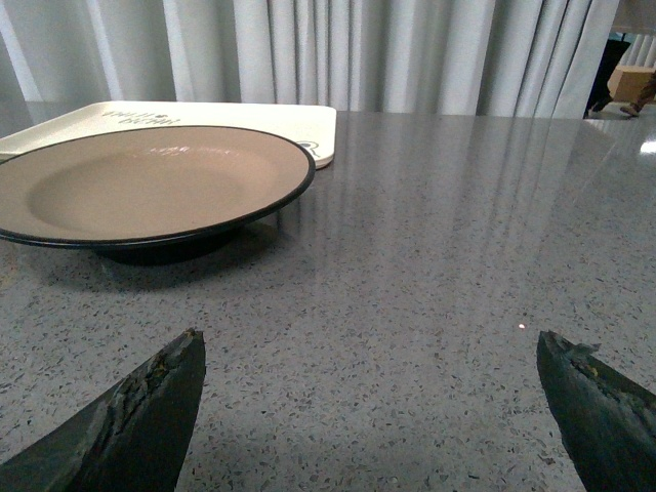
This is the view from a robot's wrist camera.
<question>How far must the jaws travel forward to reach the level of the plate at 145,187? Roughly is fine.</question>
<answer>24 cm.</answer>
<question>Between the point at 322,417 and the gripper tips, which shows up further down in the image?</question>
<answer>The point at 322,417.</answer>
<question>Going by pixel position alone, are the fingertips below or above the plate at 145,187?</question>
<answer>Below.</answer>
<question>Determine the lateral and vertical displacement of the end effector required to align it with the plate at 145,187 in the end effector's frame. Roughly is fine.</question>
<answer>Left 16 cm and down 5 cm.</answer>
